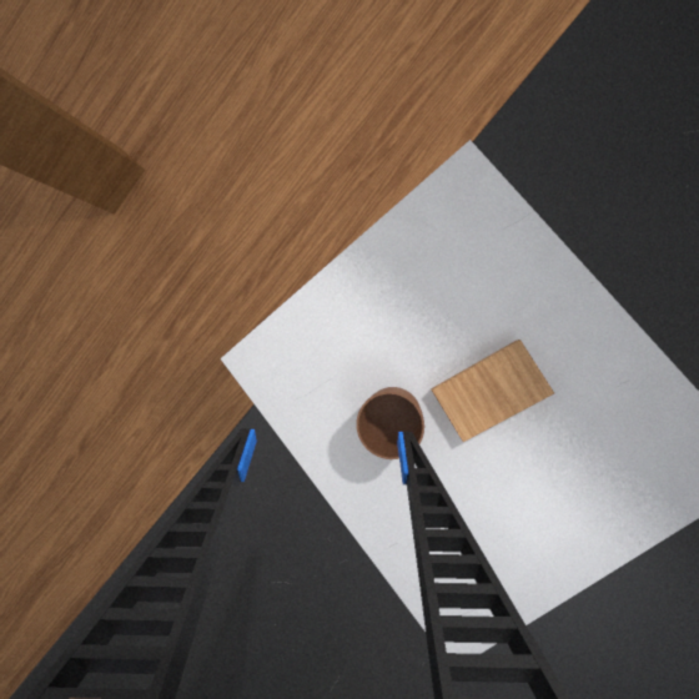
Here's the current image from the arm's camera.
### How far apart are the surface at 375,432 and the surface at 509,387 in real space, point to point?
122 mm

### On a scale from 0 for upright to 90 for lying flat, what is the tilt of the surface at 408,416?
90°

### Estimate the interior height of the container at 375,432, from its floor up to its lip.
41 mm

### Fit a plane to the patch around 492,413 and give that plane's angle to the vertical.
90°

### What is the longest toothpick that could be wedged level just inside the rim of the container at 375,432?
51 mm

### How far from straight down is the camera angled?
10°

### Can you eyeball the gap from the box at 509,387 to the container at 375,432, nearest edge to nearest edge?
15 mm

